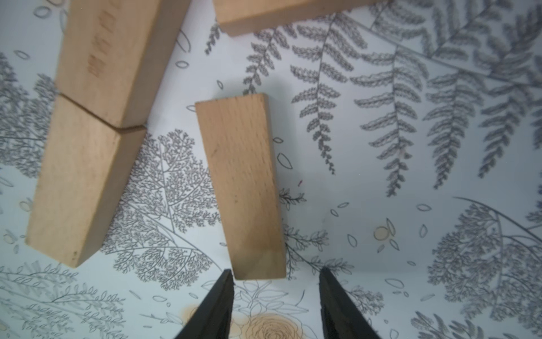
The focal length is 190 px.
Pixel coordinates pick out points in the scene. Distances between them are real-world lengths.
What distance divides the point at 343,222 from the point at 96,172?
0.11 metres

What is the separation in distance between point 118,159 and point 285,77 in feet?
0.24

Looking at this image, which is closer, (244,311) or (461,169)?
(461,169)

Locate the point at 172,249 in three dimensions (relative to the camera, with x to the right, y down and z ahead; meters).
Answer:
(-0.056, 0.040, 0.104)

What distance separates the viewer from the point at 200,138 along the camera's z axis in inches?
3.32

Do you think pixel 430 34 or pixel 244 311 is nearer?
pixel 430 34

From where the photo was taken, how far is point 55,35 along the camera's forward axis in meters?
0.07

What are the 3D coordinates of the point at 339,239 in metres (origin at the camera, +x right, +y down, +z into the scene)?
(0.033, 0.033, 0.097)

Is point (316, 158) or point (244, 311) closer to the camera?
point (316, 158)

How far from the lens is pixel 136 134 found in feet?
0.26

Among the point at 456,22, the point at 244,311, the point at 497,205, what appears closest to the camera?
the point at 456,22

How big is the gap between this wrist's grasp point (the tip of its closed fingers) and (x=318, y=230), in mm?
31

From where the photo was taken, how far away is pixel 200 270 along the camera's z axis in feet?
0.35

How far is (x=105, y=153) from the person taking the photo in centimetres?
7.4

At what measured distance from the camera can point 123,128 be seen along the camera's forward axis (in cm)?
7.3

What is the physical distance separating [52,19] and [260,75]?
83 mm

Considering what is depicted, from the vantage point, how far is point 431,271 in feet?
0.33

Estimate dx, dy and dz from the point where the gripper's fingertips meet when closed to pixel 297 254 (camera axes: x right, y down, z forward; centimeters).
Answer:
(1.2, -0.9, 0.6)

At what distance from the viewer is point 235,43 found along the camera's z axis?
2.84 inches

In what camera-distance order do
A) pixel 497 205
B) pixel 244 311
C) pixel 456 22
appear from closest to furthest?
pixel 456 22, pixel 497 205, pixel 244 311

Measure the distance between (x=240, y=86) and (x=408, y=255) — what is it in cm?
11.2

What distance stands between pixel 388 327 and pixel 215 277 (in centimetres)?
10.8

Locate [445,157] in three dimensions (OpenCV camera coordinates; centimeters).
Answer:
(7.4, -0.5, 8.1)

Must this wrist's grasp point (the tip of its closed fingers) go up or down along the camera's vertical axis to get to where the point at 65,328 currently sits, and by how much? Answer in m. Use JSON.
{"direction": "down", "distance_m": 0.051}

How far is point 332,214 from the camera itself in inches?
3.65

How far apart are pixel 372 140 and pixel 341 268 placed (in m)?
0.07

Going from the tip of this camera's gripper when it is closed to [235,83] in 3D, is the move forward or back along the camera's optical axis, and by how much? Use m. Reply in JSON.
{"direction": "back", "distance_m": 0.019}
